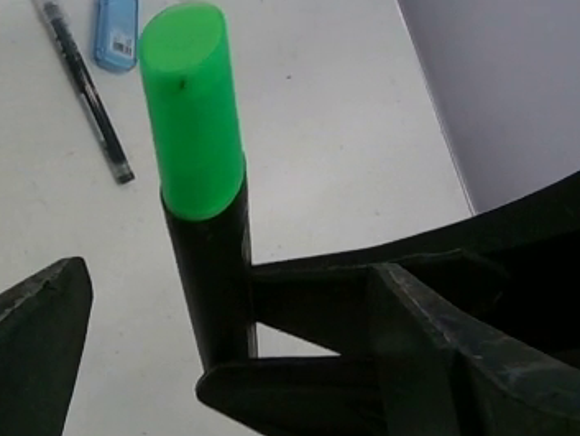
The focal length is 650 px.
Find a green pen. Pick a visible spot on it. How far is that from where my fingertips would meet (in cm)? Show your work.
Where the fingertips would meet: pixel (225, 276), depth ≈ 14.9 cm
Green pen: pixel (183, 50), depth ≈ 10.7 cm
Ahead = object depth - fingertip depth = 10.7 - 14.9 = -4.2 cm
Right of the fingertips ≈ -0.6 cm
Down from the fingertips ≈ -4.2 cm
Distance = √(ahead² + right² + down²) = √((-4.2)² + (-0.6)² + (-4.2)²) = 6.0 cm
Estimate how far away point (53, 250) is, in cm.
35.2
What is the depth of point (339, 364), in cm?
14.9
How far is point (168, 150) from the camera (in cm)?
11.4
